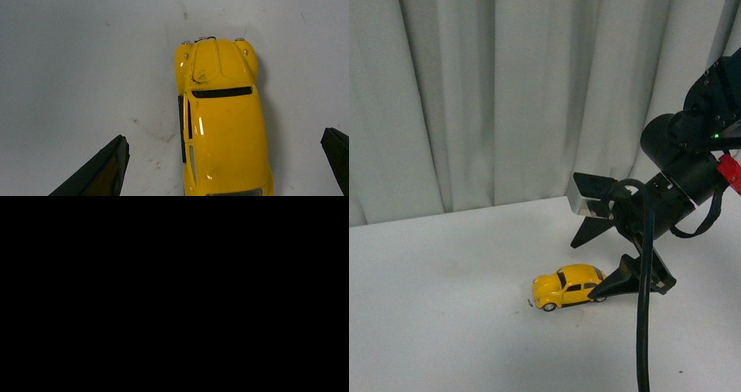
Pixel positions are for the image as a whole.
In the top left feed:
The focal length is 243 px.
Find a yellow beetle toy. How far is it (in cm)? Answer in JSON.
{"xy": [222, 135], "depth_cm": 11.1}
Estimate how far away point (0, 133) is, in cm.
14.0
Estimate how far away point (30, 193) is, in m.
0.13
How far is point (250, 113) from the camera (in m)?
0.12
